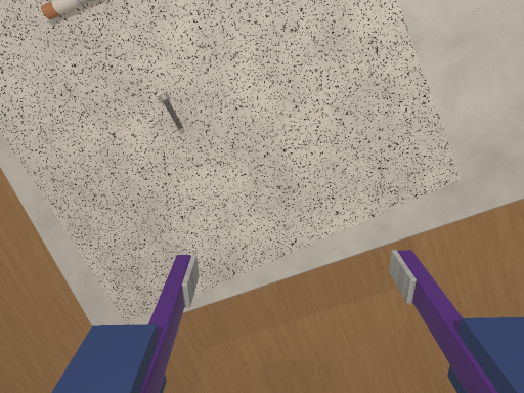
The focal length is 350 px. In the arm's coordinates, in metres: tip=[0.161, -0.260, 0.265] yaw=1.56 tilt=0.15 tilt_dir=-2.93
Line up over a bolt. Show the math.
Bolt: pixel (170, 108)
Going straight down, the gripper lands at: (281, 161)
Gap right in the image: about -0.106 m
Gap up in the image: about 0.054 m
Image right, in the arm's axes = (cos(yaw), sin(yaw)) = (cos(1.56), sin(1.56)) = (0.011, 1.000)
Image up, in the arm's axes = (-sin(yaw), cos(yaw)) = (-1.000, 0.011)
Move = gap right * image right + gap up * image up = -0.106 * (0.011, 1.000) + 0.054 * (-1.000, 0.011) = (-0.055, -0.105) m
Goal = tip + move = (0.161, -0.260) + (-0.055, -0.105) = (0.106, -0.365) m
Distance to move = sqrt((-0.055)^2 + (-0.105)^2) = 0.119 m
Lined up before moving (within 0.02 m)? 0.119 >= 0.02, so no
